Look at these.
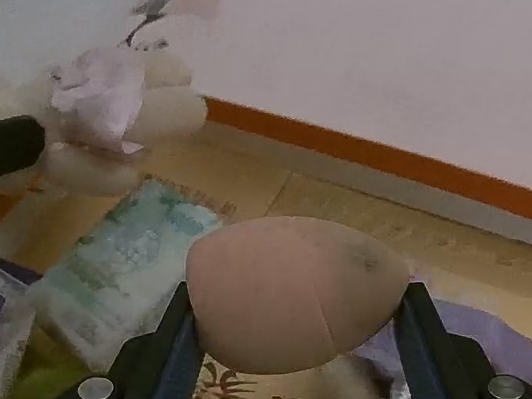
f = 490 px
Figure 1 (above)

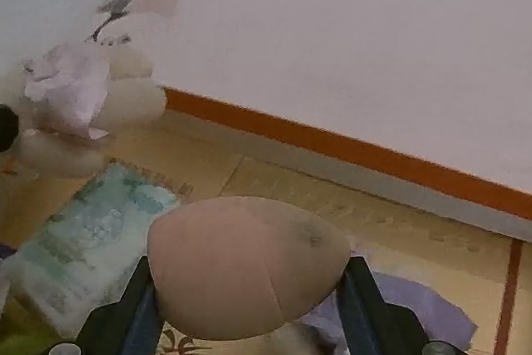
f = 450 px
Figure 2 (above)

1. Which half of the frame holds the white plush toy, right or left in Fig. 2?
Left
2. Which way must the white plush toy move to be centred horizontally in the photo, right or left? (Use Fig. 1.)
Right
